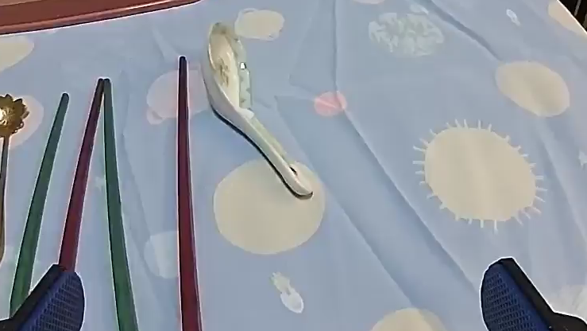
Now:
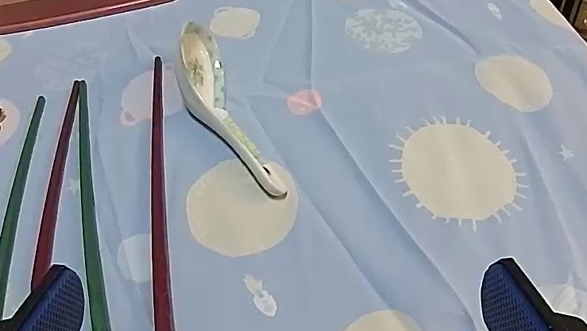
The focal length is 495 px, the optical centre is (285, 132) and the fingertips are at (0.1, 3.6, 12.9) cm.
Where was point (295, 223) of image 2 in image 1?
[322, 223]
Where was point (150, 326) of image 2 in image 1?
[177, 322]
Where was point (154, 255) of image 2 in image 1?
[181, 252]
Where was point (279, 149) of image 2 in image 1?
[306, 149]
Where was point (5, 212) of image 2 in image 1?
[29, 207]
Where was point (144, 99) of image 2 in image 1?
[170, 97]
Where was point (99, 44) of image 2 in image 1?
[124, 42]
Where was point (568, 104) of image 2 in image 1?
[585, 110]
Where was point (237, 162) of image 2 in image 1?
[263, 162]
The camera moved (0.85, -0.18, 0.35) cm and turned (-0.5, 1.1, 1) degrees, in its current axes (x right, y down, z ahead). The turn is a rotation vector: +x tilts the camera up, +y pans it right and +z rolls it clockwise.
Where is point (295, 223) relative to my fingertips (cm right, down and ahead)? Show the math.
In image 1: (322, 223)
Lens distortion: small
With the camera's turn undone = (322, 223) rotated by (0.5, -1.1, -1) degrees = (314, 218)
Shift in x = 314 − 295 = 19 px
Pixels from centre = 314 − 285 = 29 px
Depth = (focal length × move right − pixels from centre × move ahead) / shift = (495 × 0.85 − 29 × 0.35) / 19 = (420.75 − 10.15) / 19 = 410.6 / 19 = 21.6 cm
Right of the camera = (x − centre x) × depth / focal length = (295 − 285) × 21.6 / 495 = 0.4 cm
Down from the camera = (y − centre y) × depth / focal length = (223 − 132) × 21.6 / 495 = 4.0 cm
From the fingertips = (right, down, depth) − fingertips = (0.4, 4.0, 21.6) − (0.1, 3.6, 12.9) = (0.3, 0.4, 8.7) cm
Between the fingers? no
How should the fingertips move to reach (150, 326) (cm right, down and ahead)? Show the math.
In image 1: (177, 322)
Lens distortion: too large to triangulate
Depth by eye ≈ 18.2 cm
Right of the camera ≈ -5.4 cm
Down from the camera ≈ 7.7 cm
From the fingertips = (right, down, depth) − fingertips = (-5.4, 7.7, 18.2) − (0.1, 3.6, 12.9) = (-5.5, 4.1, 5.3) cm
Between the fingers? no
